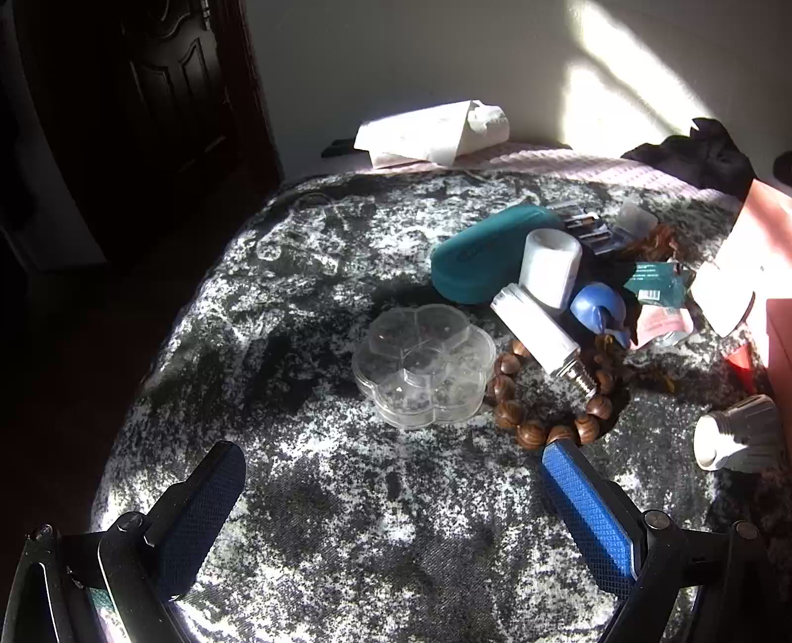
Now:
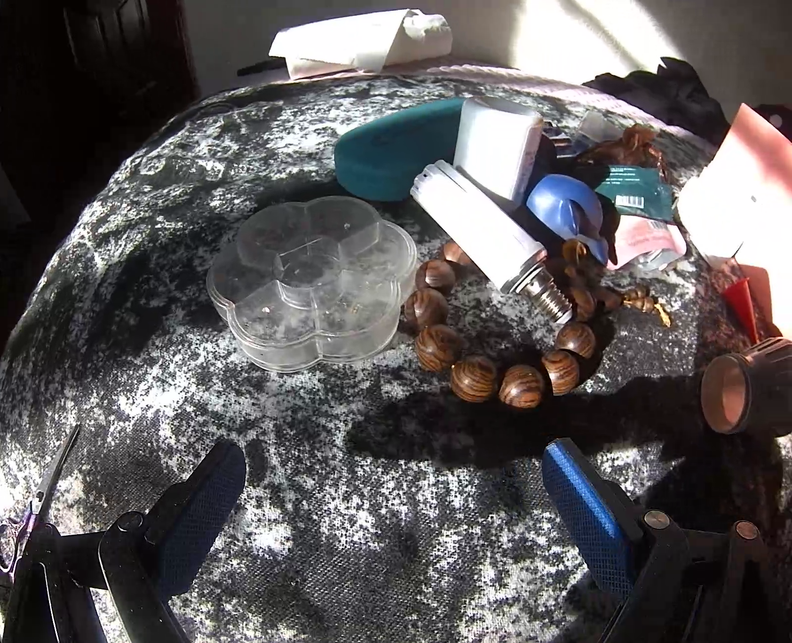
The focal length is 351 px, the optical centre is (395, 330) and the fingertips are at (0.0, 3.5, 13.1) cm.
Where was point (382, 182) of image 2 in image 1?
[468, 292]
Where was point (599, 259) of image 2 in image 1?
[622, 345]
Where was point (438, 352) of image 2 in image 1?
[509, 418]
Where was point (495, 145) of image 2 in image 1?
[548, 273]
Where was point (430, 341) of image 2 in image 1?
[504, 410]
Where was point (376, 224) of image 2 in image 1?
[466, 328]
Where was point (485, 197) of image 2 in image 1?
[540, 309]
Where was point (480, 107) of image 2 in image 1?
[538, 245]
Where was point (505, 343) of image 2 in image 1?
[551, 410]
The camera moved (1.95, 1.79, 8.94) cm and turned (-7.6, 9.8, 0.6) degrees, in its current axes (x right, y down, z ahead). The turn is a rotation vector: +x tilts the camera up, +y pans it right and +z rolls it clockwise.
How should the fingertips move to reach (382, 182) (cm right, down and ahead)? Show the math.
Same point in image 1: (468, 292)
Lens distortion: too large to triangulate
Depth ≈ 19.3 cm
Right of the camera ≈ -0.7 cm
Down from the camera ≈ -8.7 cm
Offset = (right, down, depth) - fingertips = (-0.7, -8.7, 19.3) - (0.0, 3.5, 13.1) = (-0.7, -12.2, 6.2) cm
Would closing now pinch that exact spot? no
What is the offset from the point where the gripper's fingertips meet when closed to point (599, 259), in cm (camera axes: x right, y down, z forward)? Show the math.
Same point in image 1: (622, 345)
Lens distortion: too large to triangulate
Depth ≈ 17.8 cm
Right of the camera ≈ 12.0 cm
Down from the camera ≈ -4.2 cm
Offset = (right, down, depth) - fingertips = (12.0, -4.2, 17.8) - (0.0, 3.5, 13.1) = (12.0, -7.7, 4.7) cm
Would closing now pinch that exact spot? no
